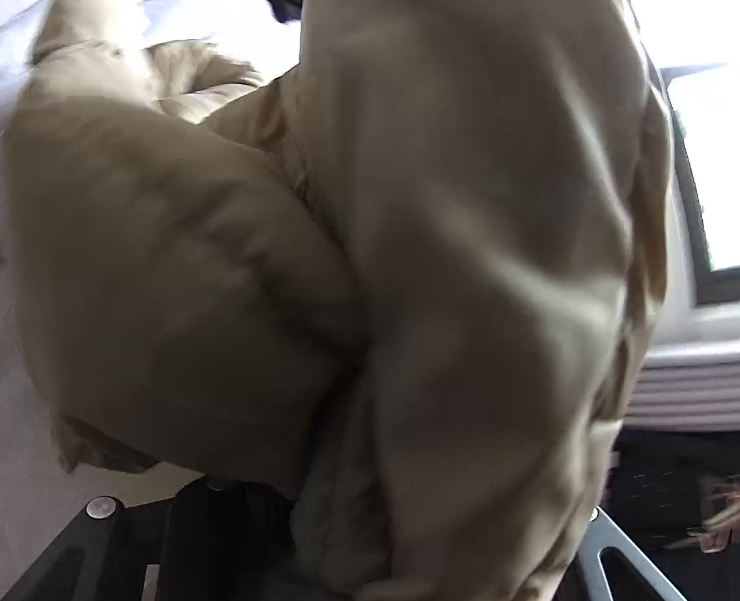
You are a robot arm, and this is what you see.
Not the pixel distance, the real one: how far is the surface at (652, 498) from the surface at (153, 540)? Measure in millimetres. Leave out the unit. 891
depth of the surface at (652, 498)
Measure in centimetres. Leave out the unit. 60.0
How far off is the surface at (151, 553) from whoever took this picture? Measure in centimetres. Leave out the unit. 6.7
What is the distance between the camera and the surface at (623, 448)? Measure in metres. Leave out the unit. 0.692
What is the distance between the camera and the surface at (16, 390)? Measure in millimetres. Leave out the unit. 170
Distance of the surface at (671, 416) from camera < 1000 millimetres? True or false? True
